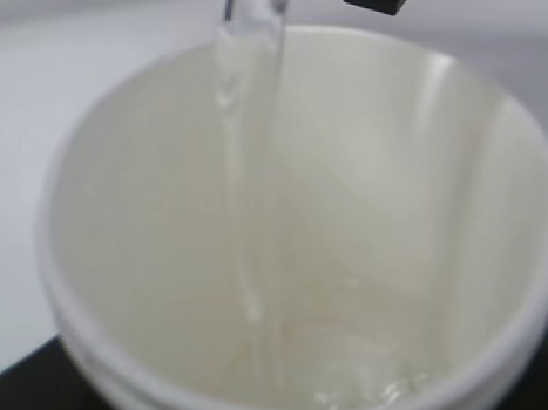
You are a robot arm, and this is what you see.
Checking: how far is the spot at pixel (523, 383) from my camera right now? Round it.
8 cm
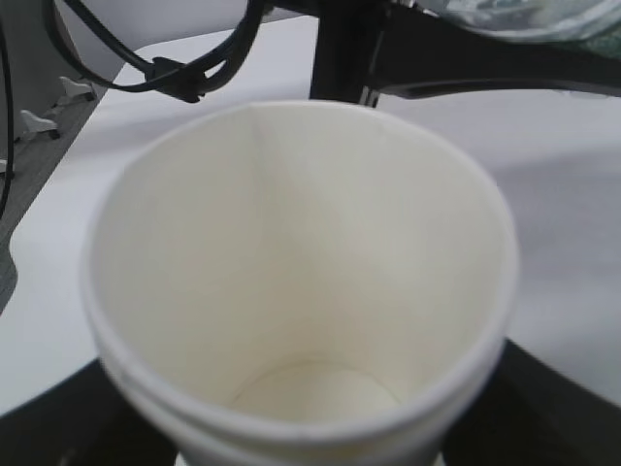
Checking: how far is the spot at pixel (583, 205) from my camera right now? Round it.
24 cm
